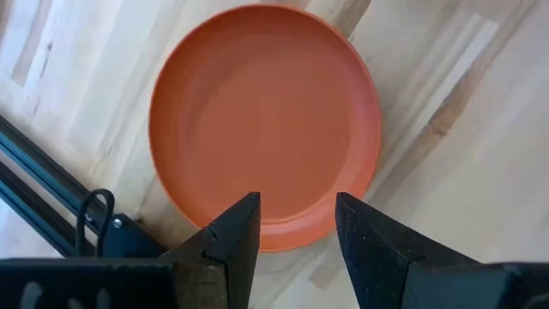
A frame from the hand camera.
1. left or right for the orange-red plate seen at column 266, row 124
Left
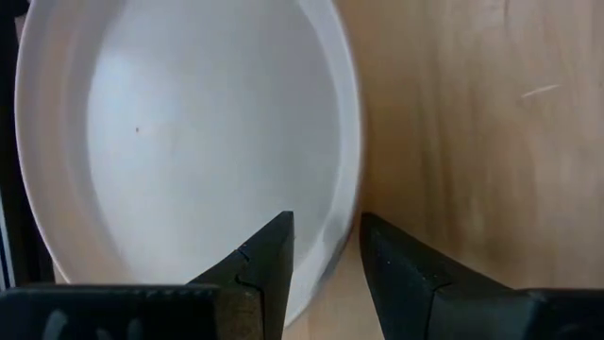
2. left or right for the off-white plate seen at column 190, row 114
Left
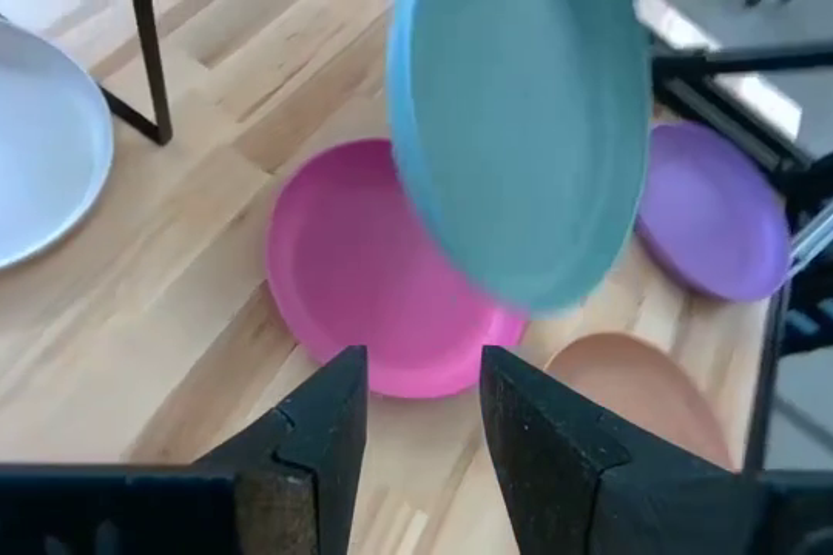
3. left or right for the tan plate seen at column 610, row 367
Right
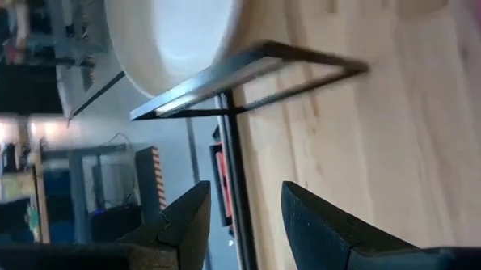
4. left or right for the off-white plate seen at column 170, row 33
Left
